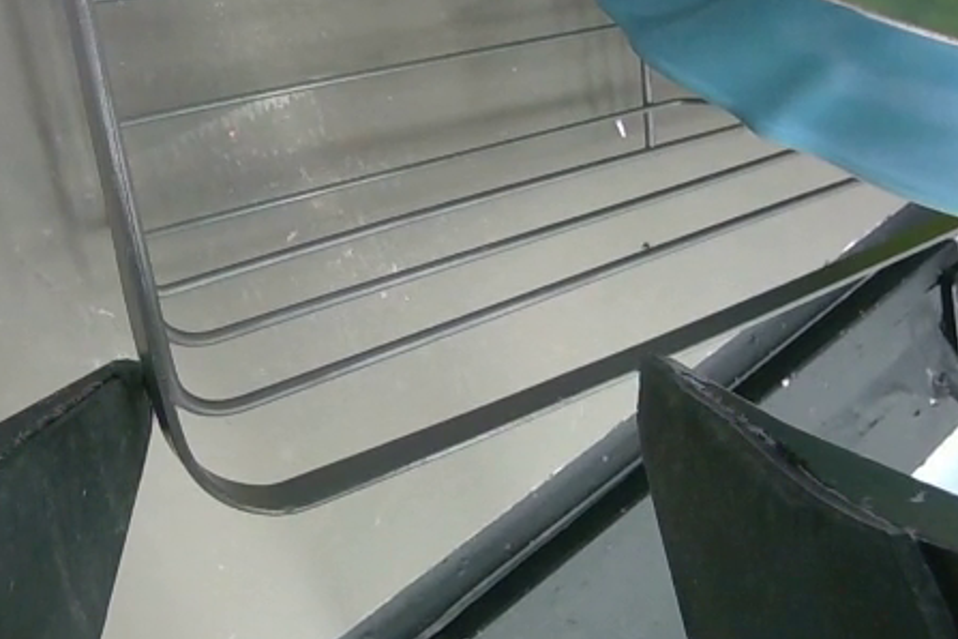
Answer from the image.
If this photo were rotated 90 degrees clockwise, would the teal plate at (886, 48) end up nearer the top or bottom?
=> Bottom
A puck slides from the teal plate at (886, 48) horizontally toward the right border of the image. Will it go over the image's central vertical line?
=> No
